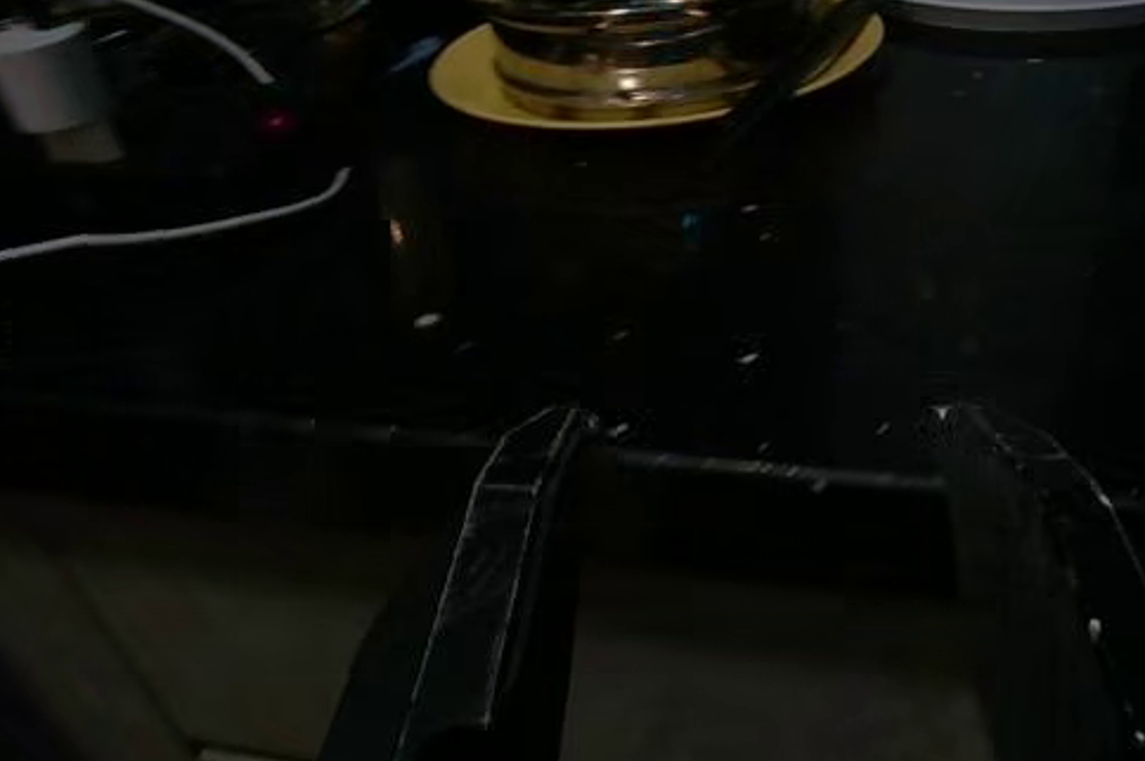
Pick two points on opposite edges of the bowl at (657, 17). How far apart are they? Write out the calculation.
True size ~ 14.2 cm
Edge pixels: (496, 31), (809, 4)
Apparent size = sqrt((809 - 496)**2 + (31 - 4)**2) = 314 px
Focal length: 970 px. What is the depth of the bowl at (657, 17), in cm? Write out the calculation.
Depth = focal length * true size / apparent size = 970 * 14.2 / 314 = 43.9 cm
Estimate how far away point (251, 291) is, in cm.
34.2
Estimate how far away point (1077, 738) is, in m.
0.071
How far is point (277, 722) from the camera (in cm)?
43.7
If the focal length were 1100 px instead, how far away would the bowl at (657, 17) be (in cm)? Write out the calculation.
Depth = focal length * true size / apparent size = 1100 * 14.2 / 314 = 49.7 cm
